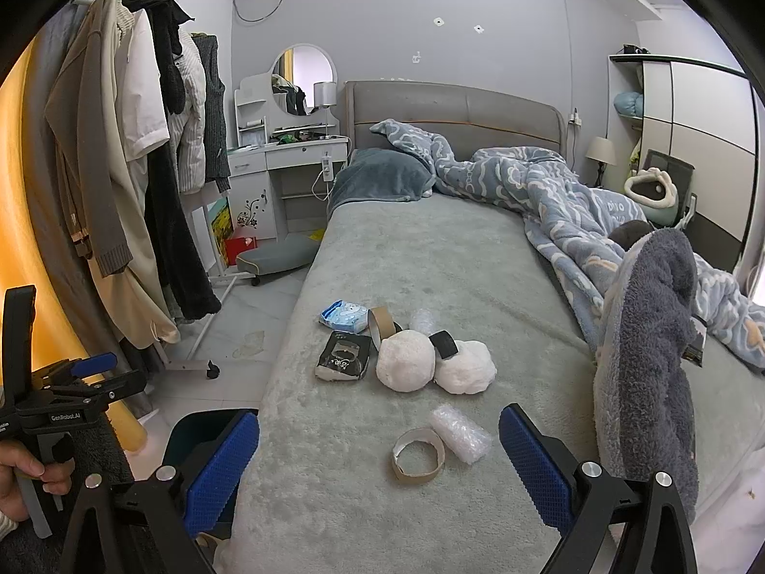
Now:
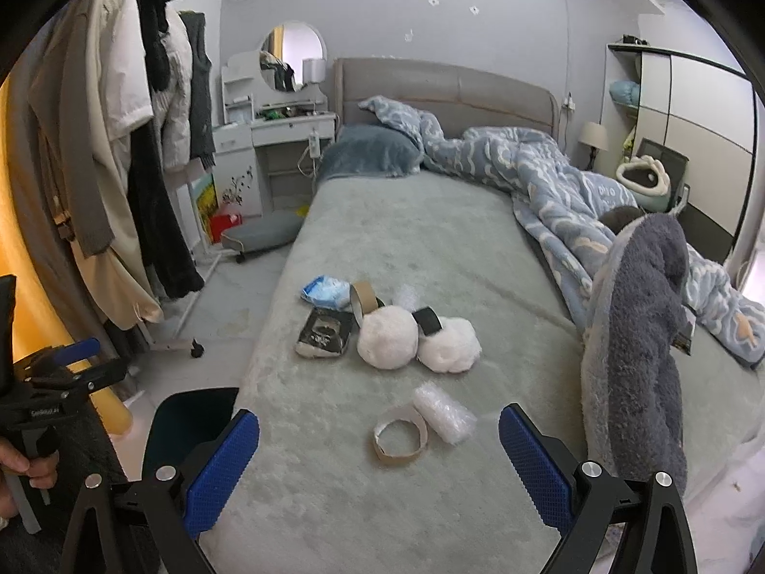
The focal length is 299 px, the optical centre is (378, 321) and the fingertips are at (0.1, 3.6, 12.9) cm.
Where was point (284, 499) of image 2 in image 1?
[304, 516]
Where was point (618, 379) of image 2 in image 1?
[629, 395]
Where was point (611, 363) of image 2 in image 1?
[621, 380]
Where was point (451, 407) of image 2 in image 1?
[467, 427]
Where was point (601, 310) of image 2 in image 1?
[612, 329]
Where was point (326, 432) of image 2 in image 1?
[345, 453]
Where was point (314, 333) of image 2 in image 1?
[334, 357]
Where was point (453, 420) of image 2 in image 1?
[469, 440]
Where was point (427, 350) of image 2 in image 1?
[444, 373]
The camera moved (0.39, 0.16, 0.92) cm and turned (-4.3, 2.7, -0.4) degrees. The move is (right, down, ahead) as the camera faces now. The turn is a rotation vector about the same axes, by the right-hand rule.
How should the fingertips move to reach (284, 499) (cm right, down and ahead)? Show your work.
Same point in image 1: (304, 516)
Lens distortion: too large to triangulate
Depth by eye ≈ 20.5 cm
Right of the camera ≈ -7.7 cm
Down from the camera ≈ 14.5 cm
Offset = (right, down, depth) - fingertips = (-7.7, 14.5, 20.5) - (0.1, 3.6, 12.9) = (-7.8, 10.9, 7.6) cm
Would closing now pinch that exact spot? no
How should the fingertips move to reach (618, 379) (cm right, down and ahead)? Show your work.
Same point in image 1: (629, 395)
Lens distortion: too large to triangulate
Depth by eye ≈ 17.4 cm
Right of the camera ≈ 18.8 cm
Down from the camera ≈ 4.5 cm
Offset = (right, down, depth) - fingertips = (18.8, 4.5, 17.4) - (0.1, 3.6, 12.9) = (18.7, 0.9, 4.5) cm
Would closing now pinch that exact spot? no
